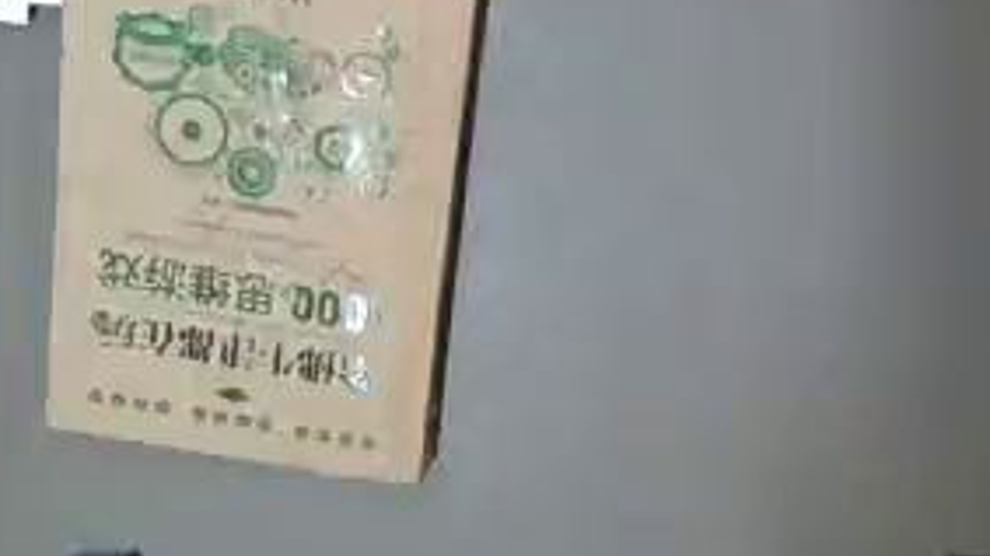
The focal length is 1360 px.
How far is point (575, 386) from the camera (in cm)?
60.2
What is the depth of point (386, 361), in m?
0.587
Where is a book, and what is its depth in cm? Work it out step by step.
Position in the image: (264, 92)
Edges: (62, 181), (452, 220)
Size in pixels = √((452 - 62)² + (220 - 181)²) = 392 px
Physical size ≈ 17.1 cm
Distance = focal length × physical size / size in pixels = 1360 × 17.1 / 392 = 59.3 cm
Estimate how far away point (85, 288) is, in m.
0.594
